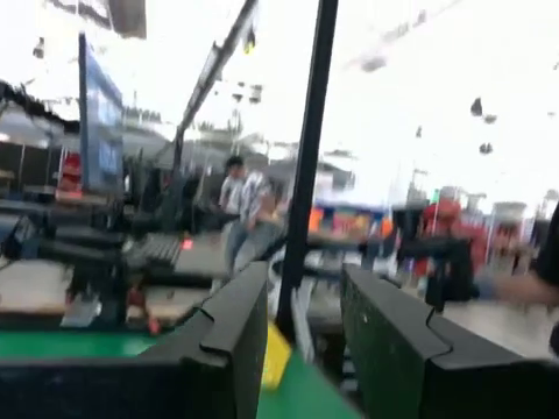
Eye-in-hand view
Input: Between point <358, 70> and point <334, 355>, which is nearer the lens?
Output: point <334, 355>
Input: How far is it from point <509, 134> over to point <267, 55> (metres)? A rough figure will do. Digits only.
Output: 2.8
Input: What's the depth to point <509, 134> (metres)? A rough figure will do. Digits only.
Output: 4.1
